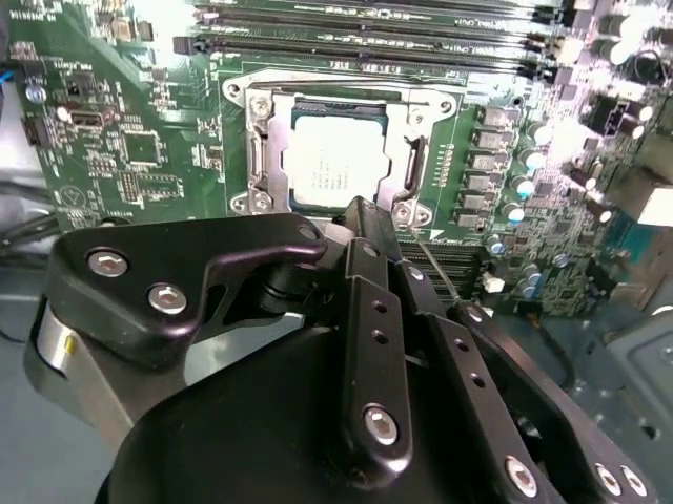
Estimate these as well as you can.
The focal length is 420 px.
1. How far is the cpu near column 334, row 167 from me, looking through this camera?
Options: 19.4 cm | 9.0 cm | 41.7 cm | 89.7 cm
19.4 cm
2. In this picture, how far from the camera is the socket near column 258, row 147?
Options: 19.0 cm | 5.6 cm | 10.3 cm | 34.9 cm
19.0 cm
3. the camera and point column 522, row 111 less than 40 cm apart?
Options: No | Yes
Yes
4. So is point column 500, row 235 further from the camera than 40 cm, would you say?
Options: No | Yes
No
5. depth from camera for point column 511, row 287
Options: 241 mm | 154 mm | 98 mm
241 mm
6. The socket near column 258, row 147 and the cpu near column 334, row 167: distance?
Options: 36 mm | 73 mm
36 mm
